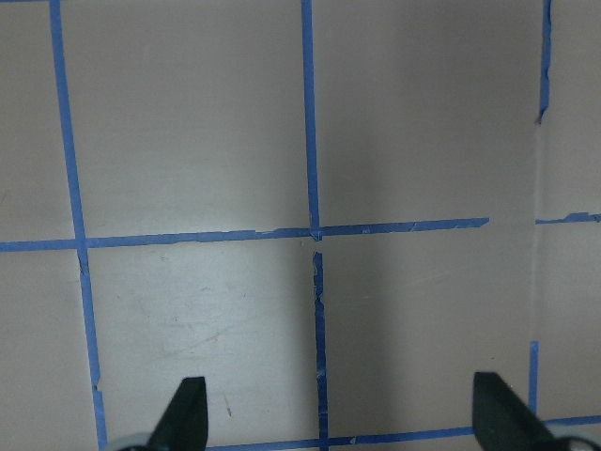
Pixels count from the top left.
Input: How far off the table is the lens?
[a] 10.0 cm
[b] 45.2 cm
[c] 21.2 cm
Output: [b]
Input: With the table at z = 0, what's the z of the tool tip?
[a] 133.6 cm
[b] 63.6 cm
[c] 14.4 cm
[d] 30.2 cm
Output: [d]
